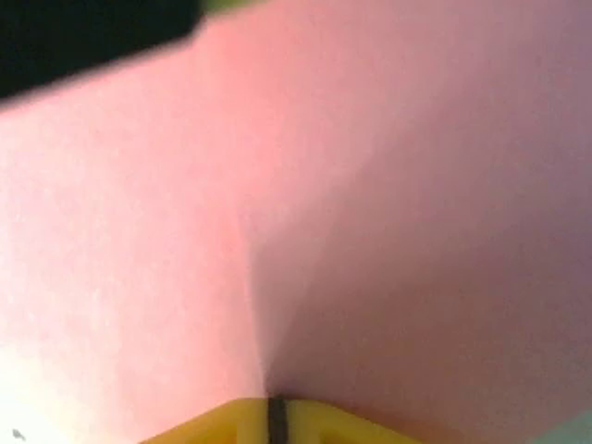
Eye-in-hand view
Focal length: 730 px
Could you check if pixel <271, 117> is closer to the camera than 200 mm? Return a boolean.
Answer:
True
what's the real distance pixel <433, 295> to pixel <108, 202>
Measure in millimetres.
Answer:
41 mm.
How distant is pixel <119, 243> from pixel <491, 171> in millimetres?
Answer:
46 mm.
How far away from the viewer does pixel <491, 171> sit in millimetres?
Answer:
76 mm.
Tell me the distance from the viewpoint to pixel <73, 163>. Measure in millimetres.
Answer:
89 mm.
